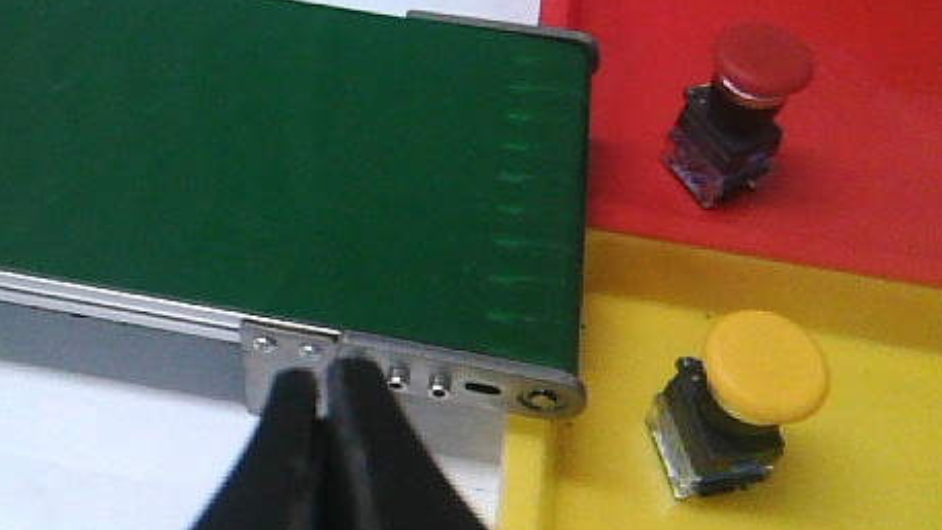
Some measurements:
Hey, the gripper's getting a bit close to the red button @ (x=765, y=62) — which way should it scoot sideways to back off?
Left.
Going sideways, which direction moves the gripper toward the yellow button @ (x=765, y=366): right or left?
Right.
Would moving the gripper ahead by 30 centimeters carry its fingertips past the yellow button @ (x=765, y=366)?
Yep.
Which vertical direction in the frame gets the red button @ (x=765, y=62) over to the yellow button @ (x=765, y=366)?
Down.
